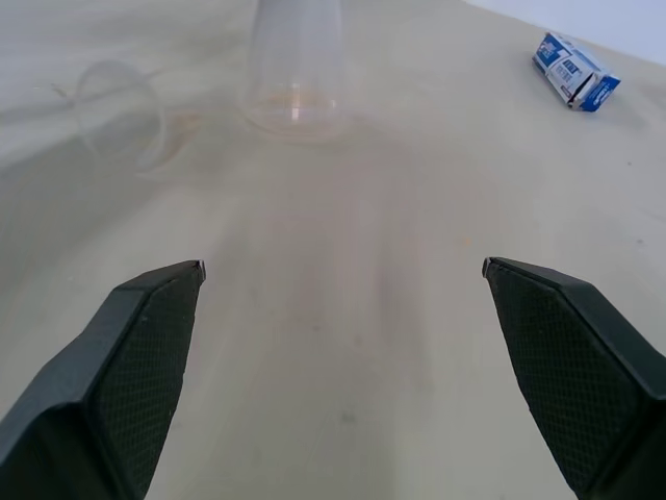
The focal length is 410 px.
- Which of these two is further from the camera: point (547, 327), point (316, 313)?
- point (316, 313)
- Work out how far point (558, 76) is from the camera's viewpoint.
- 0.45 meters
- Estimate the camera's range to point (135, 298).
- 0.07 meters
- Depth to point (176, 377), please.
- 0.08 meters
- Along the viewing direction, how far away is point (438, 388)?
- 0.16 meters
